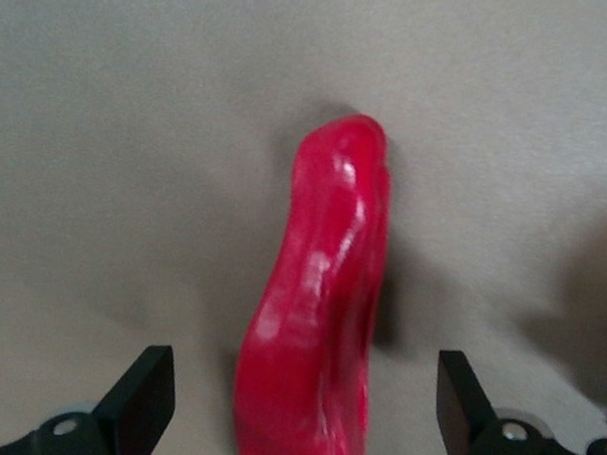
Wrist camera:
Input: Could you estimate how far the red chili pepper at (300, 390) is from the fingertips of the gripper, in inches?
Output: The gap is 1.2 inches.
